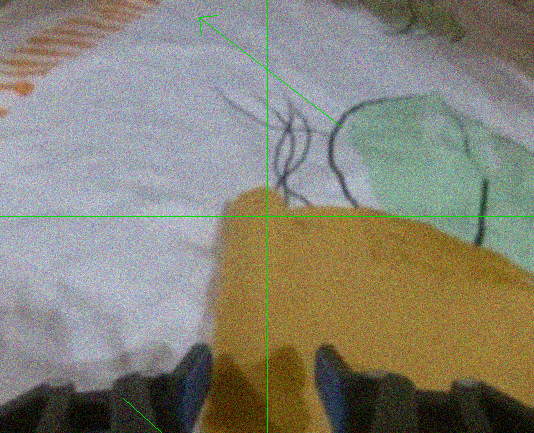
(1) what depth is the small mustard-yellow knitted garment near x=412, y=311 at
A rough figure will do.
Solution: About 21 cm.
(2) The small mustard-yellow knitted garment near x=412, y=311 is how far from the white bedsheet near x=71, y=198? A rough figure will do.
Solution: Approximately 20 cm.
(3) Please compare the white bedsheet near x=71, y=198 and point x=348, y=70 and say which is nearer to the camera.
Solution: The white bedsheet near x=71, y=198 is closer.
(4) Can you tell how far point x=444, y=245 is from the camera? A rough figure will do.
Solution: About 26 cm from the camera.
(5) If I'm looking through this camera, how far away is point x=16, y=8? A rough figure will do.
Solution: Maybe 42 cm.
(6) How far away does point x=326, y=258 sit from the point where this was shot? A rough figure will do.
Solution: Depth: 22 cm.
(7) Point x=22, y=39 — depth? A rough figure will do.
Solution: The camera is 39 cm from point x=22, y=39.
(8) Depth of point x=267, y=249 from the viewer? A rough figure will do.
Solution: It's about 21 cm away.
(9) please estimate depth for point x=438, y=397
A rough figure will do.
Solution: Roughly 9 cm.
